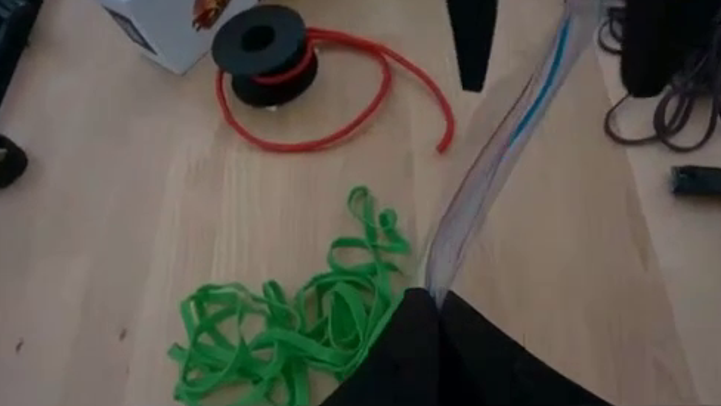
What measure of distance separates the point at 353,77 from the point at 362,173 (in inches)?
3.24

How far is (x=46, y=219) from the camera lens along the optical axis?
35.1 cm

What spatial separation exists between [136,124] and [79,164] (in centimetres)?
5.0

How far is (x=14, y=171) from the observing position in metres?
0.373

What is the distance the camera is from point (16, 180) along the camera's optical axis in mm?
376

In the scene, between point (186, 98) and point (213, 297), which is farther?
point (186, 98)

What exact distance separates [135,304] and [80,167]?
0.130 m

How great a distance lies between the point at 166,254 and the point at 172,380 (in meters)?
0.081

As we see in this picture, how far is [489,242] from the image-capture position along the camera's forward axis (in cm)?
26.9

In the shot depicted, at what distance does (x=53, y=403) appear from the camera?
28.3 cm

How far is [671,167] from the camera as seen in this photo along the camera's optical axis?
0.869 feet

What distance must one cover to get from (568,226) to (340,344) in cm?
14.2

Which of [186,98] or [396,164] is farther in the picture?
[186,98]

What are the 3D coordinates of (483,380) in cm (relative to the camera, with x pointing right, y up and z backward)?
(1.7, -2.5, -6.4)

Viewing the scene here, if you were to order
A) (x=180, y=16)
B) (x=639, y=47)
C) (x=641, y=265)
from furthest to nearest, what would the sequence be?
(x=180, y=16), (x=641, y=265), (x=639, y=47)

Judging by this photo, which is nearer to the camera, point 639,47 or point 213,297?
point 639,47

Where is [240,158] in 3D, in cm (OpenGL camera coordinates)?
(-8.2, 3.0, -33.9)

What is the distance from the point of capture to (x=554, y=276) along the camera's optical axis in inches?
9.91

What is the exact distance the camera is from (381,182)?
0.998 ft

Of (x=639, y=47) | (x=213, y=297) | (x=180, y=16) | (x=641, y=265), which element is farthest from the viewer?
(x=180, y=16)

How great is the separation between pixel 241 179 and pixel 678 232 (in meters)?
0.268

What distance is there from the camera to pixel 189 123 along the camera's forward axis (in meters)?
0.364

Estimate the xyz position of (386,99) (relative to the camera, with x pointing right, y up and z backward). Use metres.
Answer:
(0.018, 0.071, -0.335)
